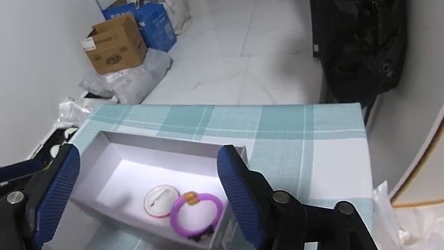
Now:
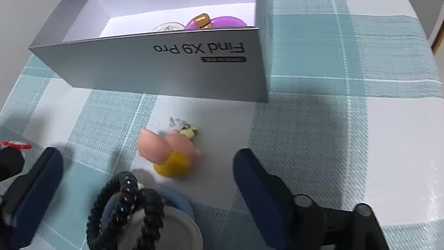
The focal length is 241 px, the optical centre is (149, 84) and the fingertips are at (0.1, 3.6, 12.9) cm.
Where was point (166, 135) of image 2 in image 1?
out of view
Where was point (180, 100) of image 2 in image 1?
out of view
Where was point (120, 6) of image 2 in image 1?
[131, 155]
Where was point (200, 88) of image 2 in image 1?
[178, 248]
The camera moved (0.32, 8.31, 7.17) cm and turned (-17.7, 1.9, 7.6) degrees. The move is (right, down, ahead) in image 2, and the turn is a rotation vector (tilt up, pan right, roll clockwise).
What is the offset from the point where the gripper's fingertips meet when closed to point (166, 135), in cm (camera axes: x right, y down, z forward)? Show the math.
In image 1: out of view, so can't triangulate
Depth by eye ≈ 13.7 cm
Right of the camera = (x − centre x) × depth ÷ focal length = (166 − 149) × 13.7 ÷ 241 = 1.0 cm
Down from the camera = (y − centre y) × depth ÷ focal length = (135 − 84) × 13.7 ÷ 241 = 2.9 cm
From the fingertips = (right, down, depth) − fingertips = (1.0, 2.9, 13.7) − (0.1, 3.6, 12.9) = (0.9, -0.7, 0.8) cm
Between the fingers? maybe
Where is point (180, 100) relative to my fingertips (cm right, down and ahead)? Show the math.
In image 1: out of view, so can't triangulate
Depth by eye ≈ 16.6 cm
Right of the camera = (x − centre x) × depth ÷ focal length = (180 − 149) × 16.6 ÷ 241 = 2.1 cm
Down from the camera = (y − centre y) × depth ÷ focal length = (100 − 84) × 16.6 ÷ 241 = 1.1 cm
From the fingertips = (right, down, depth) − fingertips = (2.1, 1.1, 16.6) − (0.1, 3.6, 12.9) = (2.0, -2.5, 3.7) cm
Between the fingers? no
